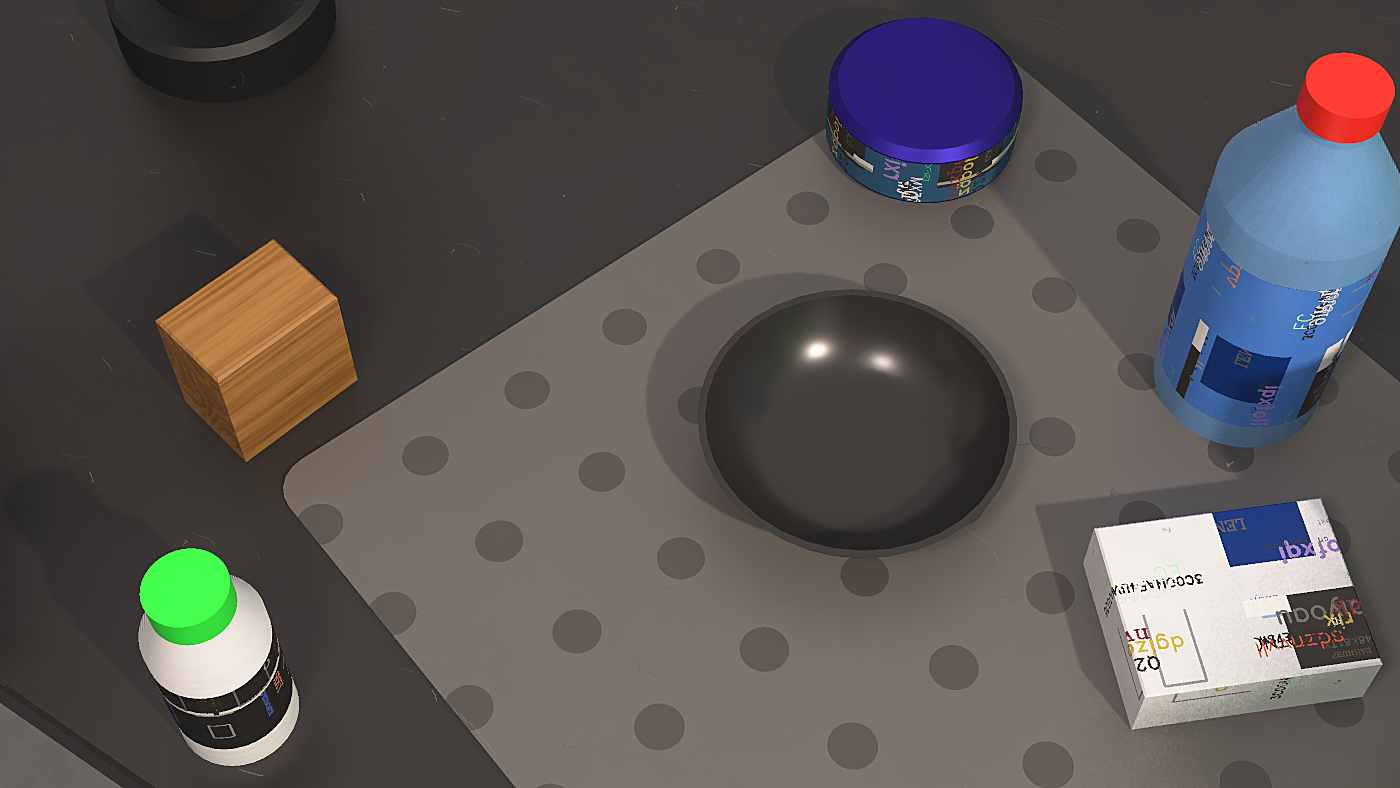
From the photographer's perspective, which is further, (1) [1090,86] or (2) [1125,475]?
(1) [1090,86]

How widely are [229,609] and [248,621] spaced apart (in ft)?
0.05

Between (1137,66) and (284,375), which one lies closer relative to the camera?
(284,375)

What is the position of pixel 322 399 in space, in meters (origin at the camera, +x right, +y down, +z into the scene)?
(-0.155, 0.002, 0.834)

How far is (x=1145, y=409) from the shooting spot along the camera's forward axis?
835 mm

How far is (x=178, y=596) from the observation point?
680 millimetres

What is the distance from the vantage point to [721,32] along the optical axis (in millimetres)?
954

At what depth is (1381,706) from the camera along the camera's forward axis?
0.76 meters

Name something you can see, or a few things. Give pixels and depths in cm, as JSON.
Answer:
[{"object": "block", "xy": [258, 349], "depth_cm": 78.2}, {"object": "bottle", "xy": [215, 659], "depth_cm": 69.1}]

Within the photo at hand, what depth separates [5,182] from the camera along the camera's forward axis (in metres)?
0.90

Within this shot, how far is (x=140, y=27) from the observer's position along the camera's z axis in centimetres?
90.9

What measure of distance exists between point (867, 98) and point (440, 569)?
27.7 centimetres

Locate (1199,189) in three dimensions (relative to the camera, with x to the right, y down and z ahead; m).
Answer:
(0.221, -0.091, 0.902)

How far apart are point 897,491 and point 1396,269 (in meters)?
0.25

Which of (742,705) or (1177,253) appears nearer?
(742,705)

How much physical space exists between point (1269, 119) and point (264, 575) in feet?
1.36

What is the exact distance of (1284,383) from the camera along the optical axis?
0.79m

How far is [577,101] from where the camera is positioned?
93.1cm
